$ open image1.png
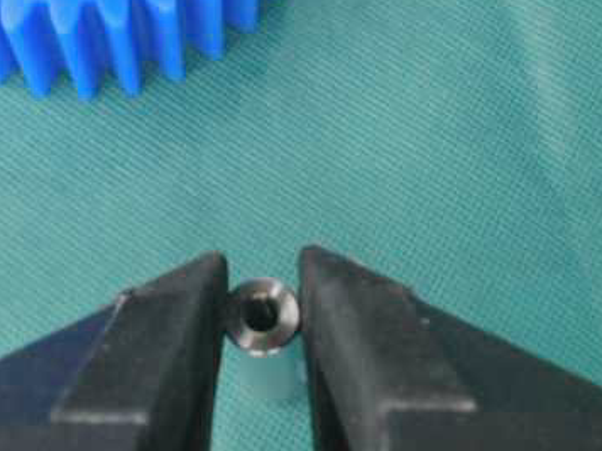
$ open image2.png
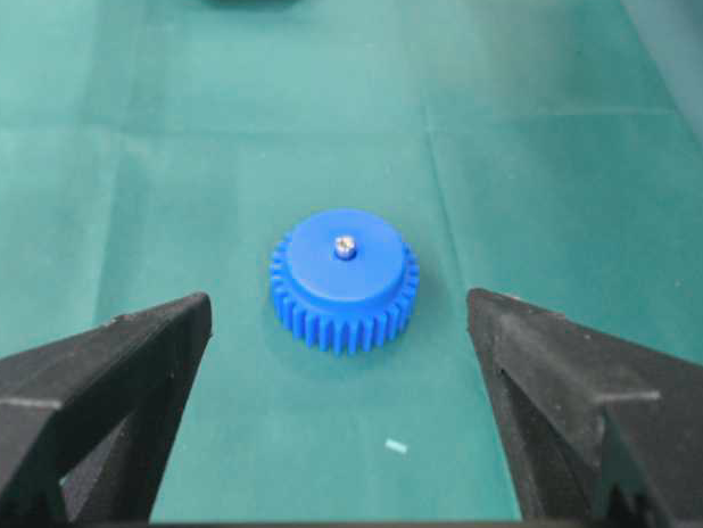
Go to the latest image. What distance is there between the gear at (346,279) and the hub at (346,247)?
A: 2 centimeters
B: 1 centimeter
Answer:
A
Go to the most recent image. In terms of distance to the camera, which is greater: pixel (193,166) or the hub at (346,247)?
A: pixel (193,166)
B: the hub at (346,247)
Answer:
A
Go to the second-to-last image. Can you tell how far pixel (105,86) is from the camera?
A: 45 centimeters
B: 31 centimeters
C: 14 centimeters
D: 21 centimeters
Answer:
D
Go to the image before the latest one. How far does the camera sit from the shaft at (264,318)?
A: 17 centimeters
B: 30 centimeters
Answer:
A
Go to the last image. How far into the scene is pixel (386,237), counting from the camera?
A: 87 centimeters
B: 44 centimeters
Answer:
B
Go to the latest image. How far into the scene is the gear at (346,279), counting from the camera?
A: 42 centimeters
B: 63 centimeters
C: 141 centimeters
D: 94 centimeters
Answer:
A
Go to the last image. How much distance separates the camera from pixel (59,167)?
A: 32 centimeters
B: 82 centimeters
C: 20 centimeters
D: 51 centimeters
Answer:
D
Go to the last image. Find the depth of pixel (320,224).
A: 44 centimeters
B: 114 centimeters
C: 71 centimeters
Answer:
A
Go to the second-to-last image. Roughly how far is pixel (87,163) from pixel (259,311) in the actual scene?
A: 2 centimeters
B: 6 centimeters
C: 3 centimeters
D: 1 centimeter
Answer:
B
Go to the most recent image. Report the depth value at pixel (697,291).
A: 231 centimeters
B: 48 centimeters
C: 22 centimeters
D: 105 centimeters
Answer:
B
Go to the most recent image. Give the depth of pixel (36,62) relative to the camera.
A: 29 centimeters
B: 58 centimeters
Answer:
B
